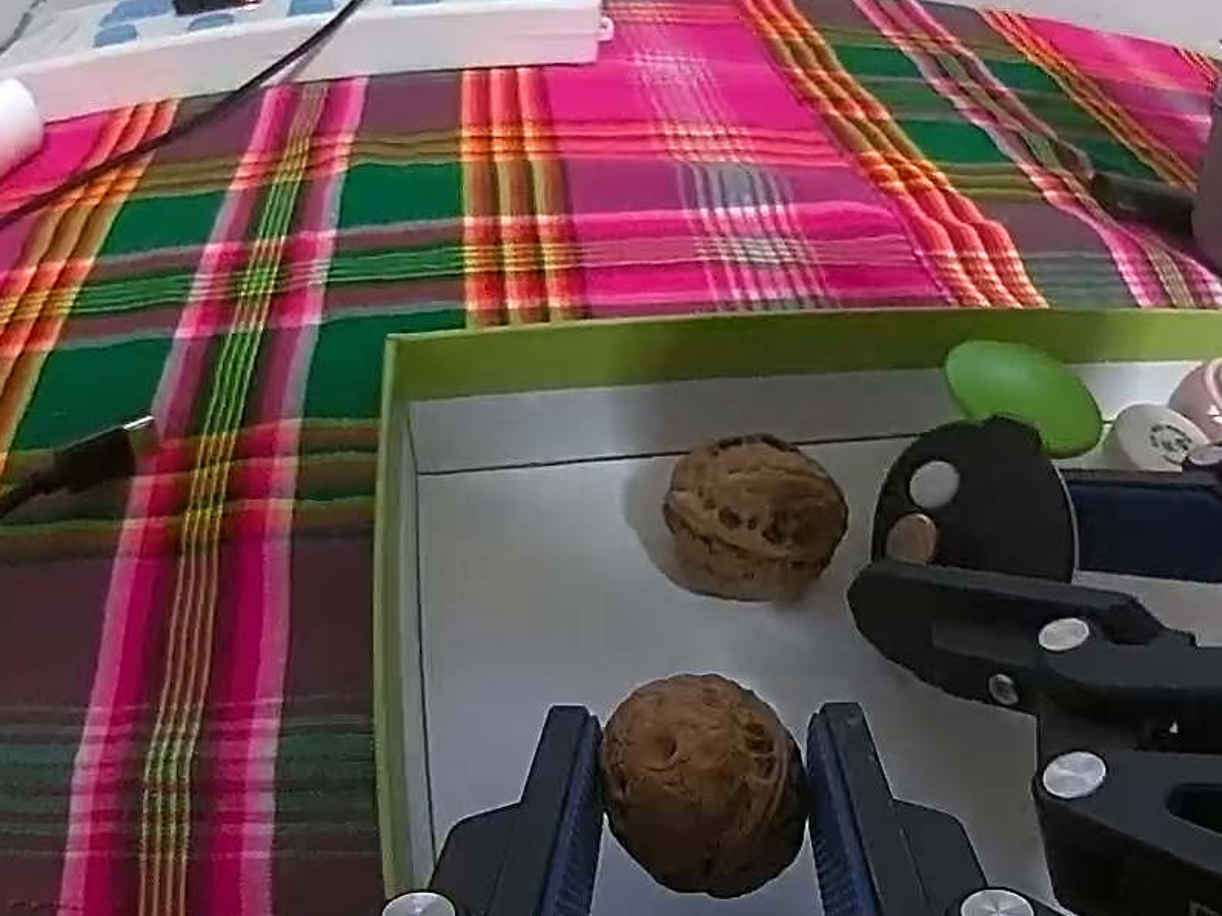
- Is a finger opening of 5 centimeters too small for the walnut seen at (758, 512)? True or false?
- false
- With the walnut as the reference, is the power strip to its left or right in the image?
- left
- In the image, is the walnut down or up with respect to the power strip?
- down
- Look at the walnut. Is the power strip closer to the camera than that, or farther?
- farther
